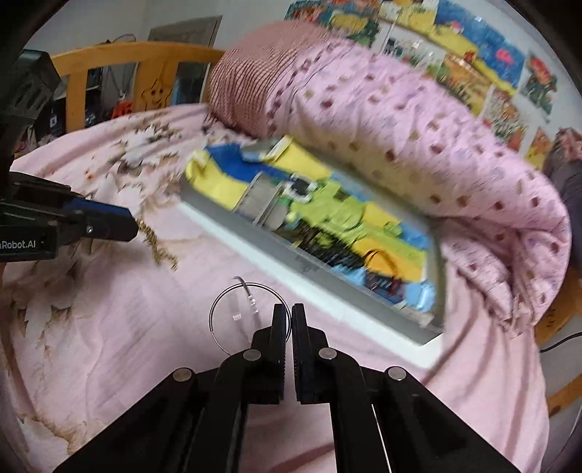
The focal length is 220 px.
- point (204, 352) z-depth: 14.4 centimetres
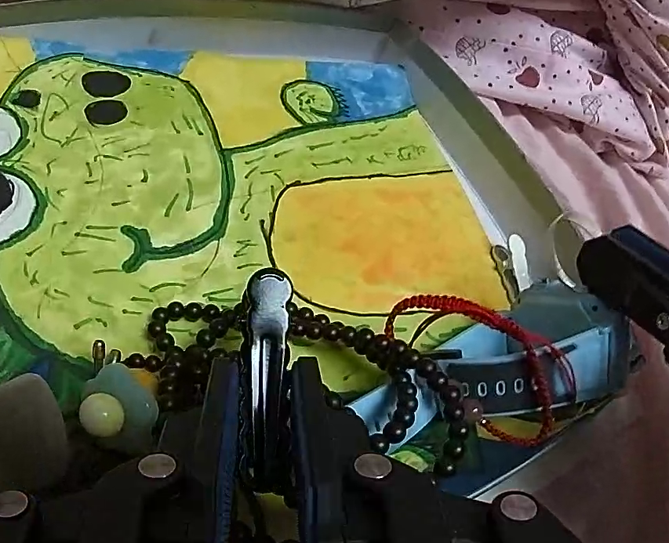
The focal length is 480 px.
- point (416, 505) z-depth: 7.3 centimetres
